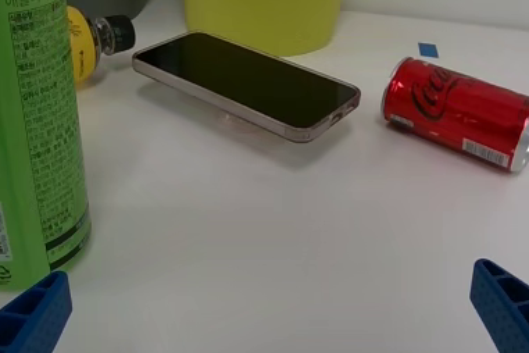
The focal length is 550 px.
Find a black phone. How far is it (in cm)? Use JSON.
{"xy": [247, 82], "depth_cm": 39.0}
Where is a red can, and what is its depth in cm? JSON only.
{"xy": [465, 111], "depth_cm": 37.3}
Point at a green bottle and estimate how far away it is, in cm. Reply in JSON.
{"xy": [3, 68], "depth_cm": 20.1}
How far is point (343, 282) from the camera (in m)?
0.280
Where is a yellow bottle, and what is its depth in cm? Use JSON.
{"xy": [88, 42], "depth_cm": 41.7}
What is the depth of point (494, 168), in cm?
38.5
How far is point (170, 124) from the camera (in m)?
0.403
